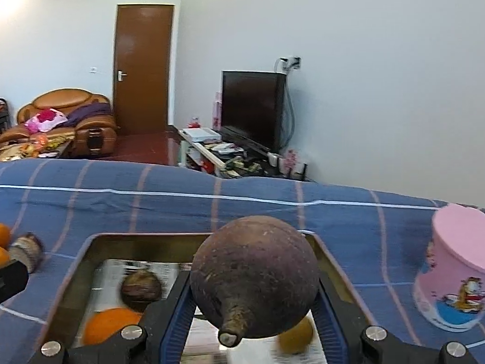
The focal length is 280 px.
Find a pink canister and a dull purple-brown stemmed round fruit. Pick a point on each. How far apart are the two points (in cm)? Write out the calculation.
Pink canister: at (472, 257), depth ≈ 16.6 cm
Dull purple-brown stemmed round fruit: at (256, 270), depth ≈ 8.7 cm
Offset across the image ≈ 16.9 cm
Depth offset = 16.6 - 8.7 = 7.9 cm
Total distance = √(offset across the image² + depth offset²) = √(16.9² + 7.9²) = 18.7 cm
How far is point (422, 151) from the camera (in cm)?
90.3
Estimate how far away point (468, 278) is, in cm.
16.8
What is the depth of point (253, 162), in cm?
155.0
